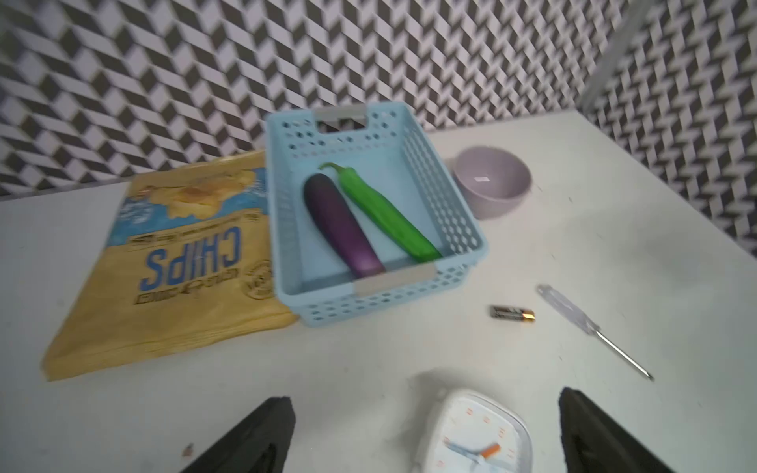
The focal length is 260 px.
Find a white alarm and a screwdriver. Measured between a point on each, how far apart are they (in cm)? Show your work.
White alarm: pixel (477, 439), depth ≈ 22.1 cm
Screwdriver: pixel (556, 299), depth ≈ 32.4 cm
Offset across the image ≈ 15.8 cm
Depth offset = 32.4 − 22.1 = 10.3 cm
Straight-line distance = √(offset across the image² + depth offset²) = √(15.8² + 10.3²) = 18.9 cm
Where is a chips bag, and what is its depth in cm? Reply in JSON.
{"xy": [177, 291], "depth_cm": 29.0}
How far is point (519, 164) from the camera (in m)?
0.390
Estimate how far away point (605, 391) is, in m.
0.276
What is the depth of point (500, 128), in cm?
55.2
